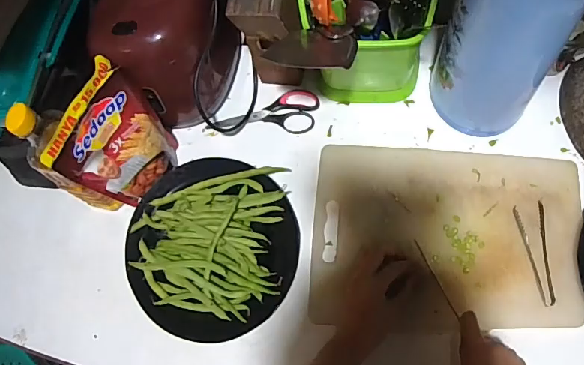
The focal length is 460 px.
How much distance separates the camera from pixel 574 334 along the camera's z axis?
0.472m

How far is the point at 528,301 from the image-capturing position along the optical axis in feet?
1.602

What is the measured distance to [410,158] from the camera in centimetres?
56.1

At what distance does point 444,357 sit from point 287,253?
224mm

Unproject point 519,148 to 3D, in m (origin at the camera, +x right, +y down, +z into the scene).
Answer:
(0.302, -0.048, 0.563)

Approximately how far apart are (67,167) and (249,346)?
0.299 m

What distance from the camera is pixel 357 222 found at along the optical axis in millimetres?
557

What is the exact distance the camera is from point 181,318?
1.723 ft

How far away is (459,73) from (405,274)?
0.786ft

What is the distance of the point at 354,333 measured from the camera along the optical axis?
47.8cm

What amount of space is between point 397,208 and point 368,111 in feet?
0.467

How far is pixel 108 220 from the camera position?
2.014 ft

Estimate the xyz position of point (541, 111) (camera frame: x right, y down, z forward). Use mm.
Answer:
(344, -105, 572)

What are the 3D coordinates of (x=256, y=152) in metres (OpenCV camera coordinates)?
(-0.048, -0.039, 0.620)

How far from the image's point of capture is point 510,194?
1.752 ft

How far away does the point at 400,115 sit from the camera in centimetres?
60.4

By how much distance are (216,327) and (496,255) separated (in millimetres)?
346
